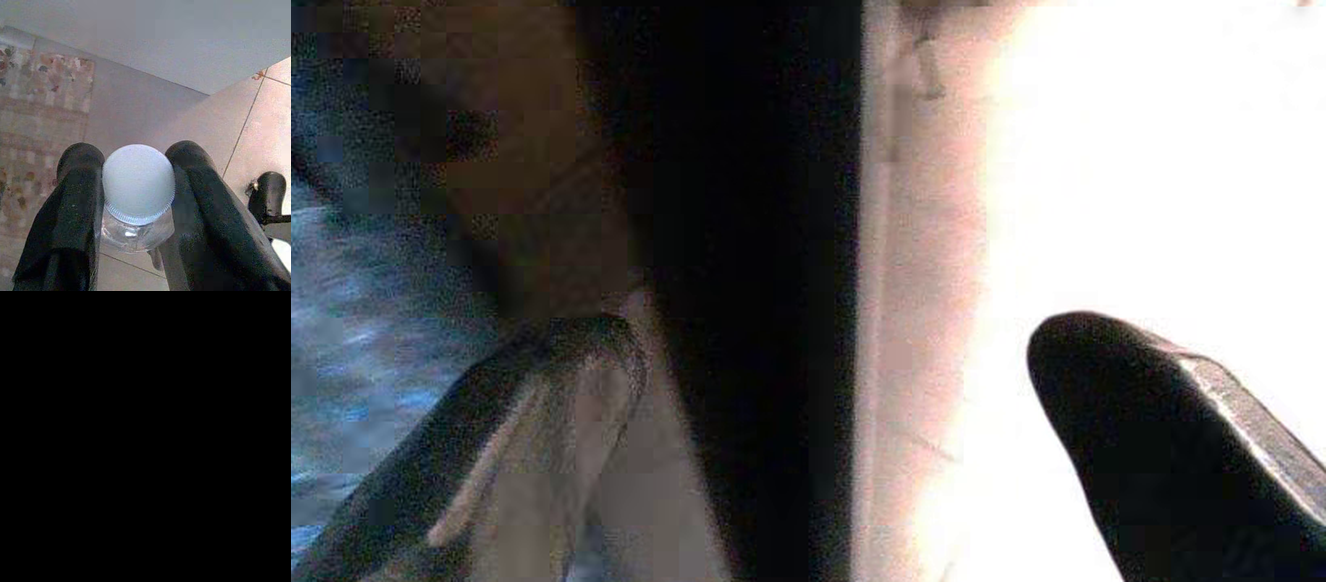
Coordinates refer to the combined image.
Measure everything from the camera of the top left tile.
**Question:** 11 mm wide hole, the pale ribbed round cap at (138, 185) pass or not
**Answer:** no

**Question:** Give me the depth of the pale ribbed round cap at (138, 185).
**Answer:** ~83 mm

